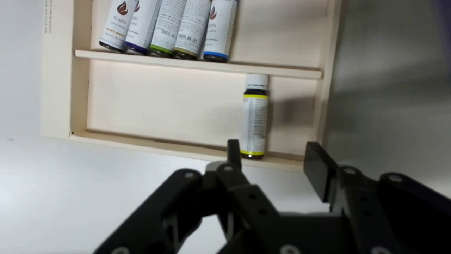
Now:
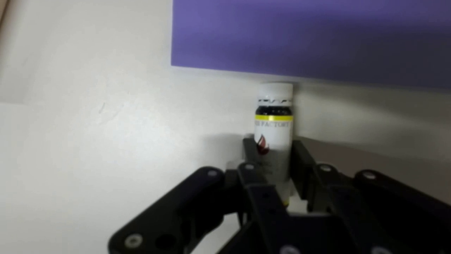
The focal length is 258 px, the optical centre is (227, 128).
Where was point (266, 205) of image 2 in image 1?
on the gripper
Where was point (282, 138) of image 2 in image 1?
moved
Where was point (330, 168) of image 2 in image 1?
on the gripper
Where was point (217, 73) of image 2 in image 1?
out of view
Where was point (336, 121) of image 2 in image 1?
out of view
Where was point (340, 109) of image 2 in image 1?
out of view
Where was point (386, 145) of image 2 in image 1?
out of view
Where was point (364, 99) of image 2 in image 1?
out of view
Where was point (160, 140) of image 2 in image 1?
out of view
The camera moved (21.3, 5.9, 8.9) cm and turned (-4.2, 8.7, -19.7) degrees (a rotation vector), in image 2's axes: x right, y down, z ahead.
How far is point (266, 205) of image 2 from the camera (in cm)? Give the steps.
In image 1: it moves with the camera, so can't triangulate
Depth by eye ≈ 9.2 cm
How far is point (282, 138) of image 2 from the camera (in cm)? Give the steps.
In image 1: it moved, so can't triangulate
Depth by eye ≈ 16.4 cm
